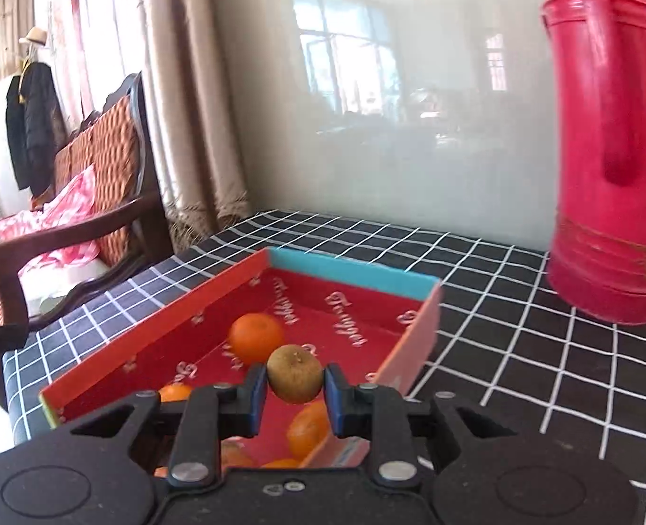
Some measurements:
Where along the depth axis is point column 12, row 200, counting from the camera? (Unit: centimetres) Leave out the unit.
202.8
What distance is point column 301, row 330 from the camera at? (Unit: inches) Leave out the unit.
11.8
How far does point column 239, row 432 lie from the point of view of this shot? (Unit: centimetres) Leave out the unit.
8.6
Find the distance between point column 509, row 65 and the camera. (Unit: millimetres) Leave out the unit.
343
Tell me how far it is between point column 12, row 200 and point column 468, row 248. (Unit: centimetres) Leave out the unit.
320.5
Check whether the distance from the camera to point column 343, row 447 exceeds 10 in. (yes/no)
no
